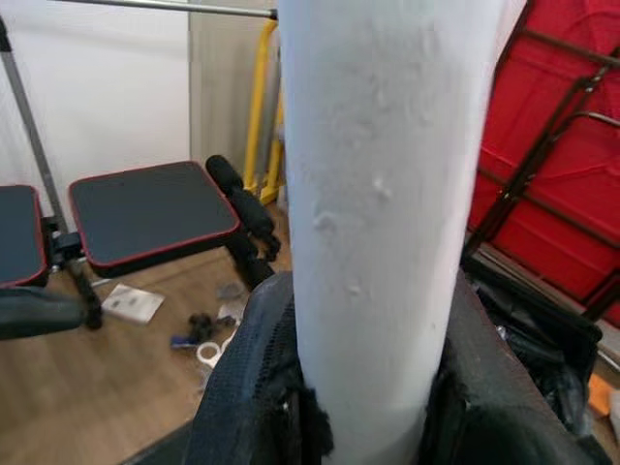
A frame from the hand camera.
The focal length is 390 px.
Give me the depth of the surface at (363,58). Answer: 50 millimetres.
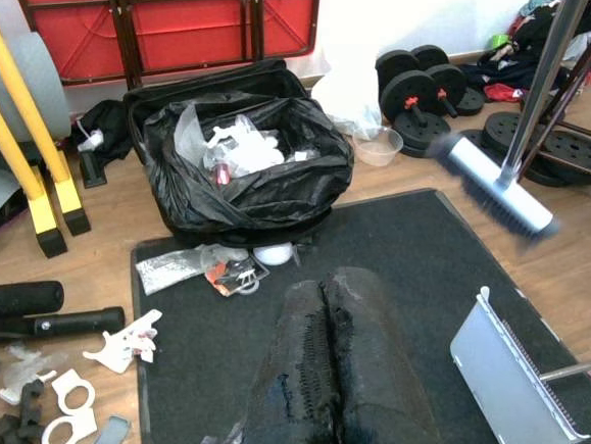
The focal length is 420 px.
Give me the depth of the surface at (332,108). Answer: 1331 millimetres.
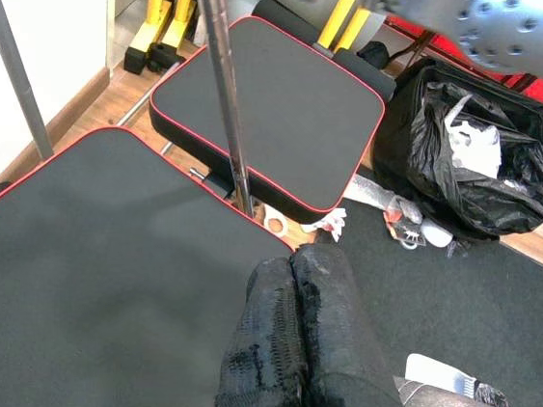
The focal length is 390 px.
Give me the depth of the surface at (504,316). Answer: 1078 millimetres.
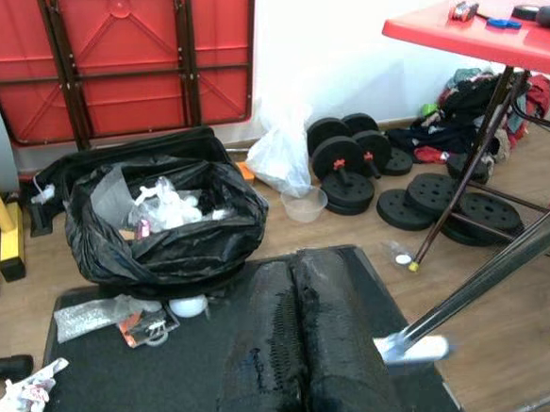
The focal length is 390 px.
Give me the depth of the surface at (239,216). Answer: 973 millimetres.
